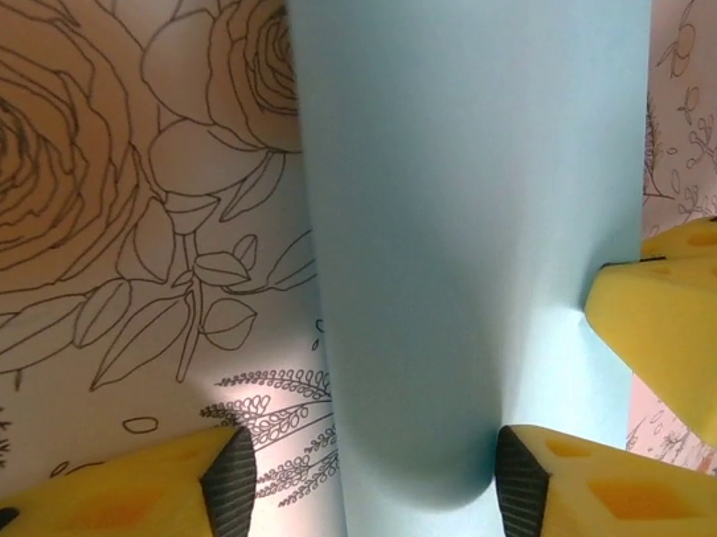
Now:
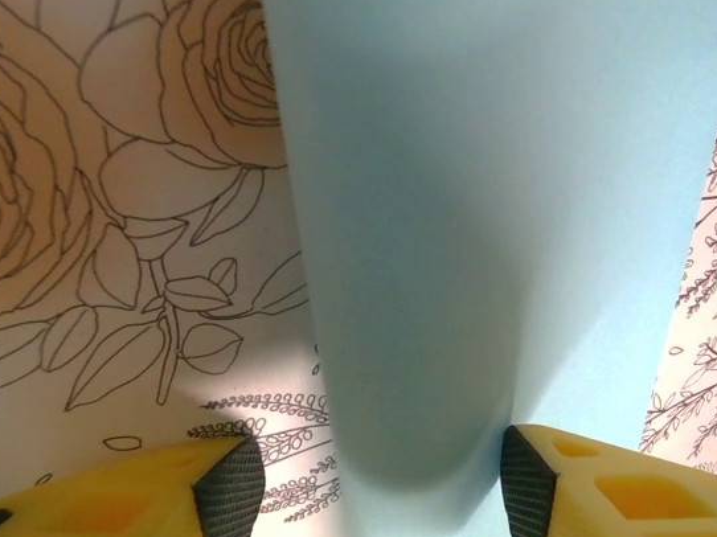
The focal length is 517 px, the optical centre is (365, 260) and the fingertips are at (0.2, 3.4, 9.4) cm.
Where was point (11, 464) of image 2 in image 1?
[29, 452]
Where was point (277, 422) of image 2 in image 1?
[279, 399]
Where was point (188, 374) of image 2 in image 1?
[206, 351]
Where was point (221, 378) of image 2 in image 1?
[235, 355]
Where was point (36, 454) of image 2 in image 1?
[56, 439]
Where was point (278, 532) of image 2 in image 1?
[274, 517]
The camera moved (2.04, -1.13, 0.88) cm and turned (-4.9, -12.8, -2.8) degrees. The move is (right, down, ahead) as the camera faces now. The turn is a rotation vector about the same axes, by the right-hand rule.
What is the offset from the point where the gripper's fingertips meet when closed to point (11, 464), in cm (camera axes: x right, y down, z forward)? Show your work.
In image 1: (29, 452)
Lens distortion: small
Without the rotation = (29, 452) rotated by (4.9, 12.8, 2.8) degrees = (174, 374)
Disparity in x = 174 - 11 = 163 px
Pixels from centre = 174 - 365 = -191 px
Depth = (focal length * move right - pixels from centre * move ahead) / disparity = (517 * 2.04 - (-191) * 0.88) / 163 = (1054.68 - (-168.08)) / 163 = 1222.76 / 163 = 7.5 cm
Right of the camera = (x - centre x) * depth / focal length = (11 - 365) * 7.5 / 517 = -5.1 cm
Down from the camera = (y - centre y) * depth / focal length = (464 - 260) * 7.5 / 517 = 3.0 cm
From the fingertips = (right, down, depth) - fingertips = (-5.1, 3.0, 7.5) - (0.2, 3.4, 9.4) = (-5.3, -0.4, -1.9) cm
Would the fingertips close on that exact spot? no
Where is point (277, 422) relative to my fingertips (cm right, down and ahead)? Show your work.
In image 1: (279, 399)
Lens distortion: small
Without the rotation = (279, 399) rotated by (4.9, 12.8, 2.8) degrees = (390, 349)
Disparity in x = 390 - 277 = 113 px
Pixels from centre = 390 - 365 = 25 px
Depth = (focal length * move right - pixels from centre * move ahead) / disparity = (517 * 2.04 - 25 * 0.88) / 113 = (1054.68 - 22) / 113 = 1032.68 / 113 = 9.1 cm
Right of the camera = (x - centre x) * depth / focal length = (277 - 365) * 9.1 / 517 = -1.5 cm
Down from the camera = (y - centre y) * depth / focal length = (422 - 260) * 9.1 / 517 = 2.9 cm
From the fingertips = (right, down, depth) - fingertips = (-1.5, 2.9, 9.1) - (0.2, 3.4, 9.4) = (-1.7, -0.5, -0.3) cm
Would the fingertips close on that exact spot? yes
